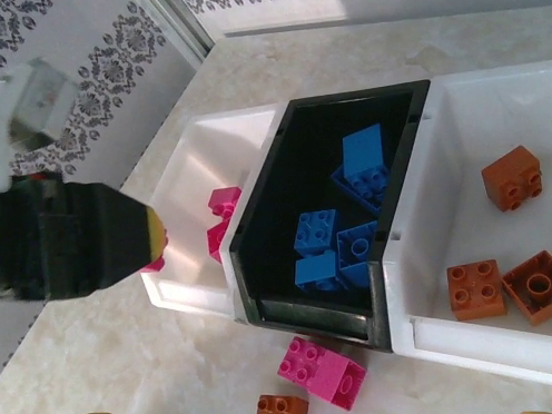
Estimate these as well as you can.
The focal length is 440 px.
### If the picture were reflected across its vertical centre line, is the orange brick at [474, 282] then to the left or right of the blue brick at [316, 232]? Return JSON.
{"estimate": "left"}

### After an up-down flip of the picture, where would the brown lego at [513, 178] sit relative to the blue brick at [316, 232]: left or right? Return JSON.
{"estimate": "right"}

### If the hand sits mid-frame, which side of it, right or left, has more room to spare because of the orange brick at [474, 282]? Return JSON.
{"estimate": "left"}

### When handing tools across in bottom-to-top image order, which of the brown lego at [513, 178] or the orange brick at [474, 282] passes over first? Return JSON.
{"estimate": "the orange brick"}

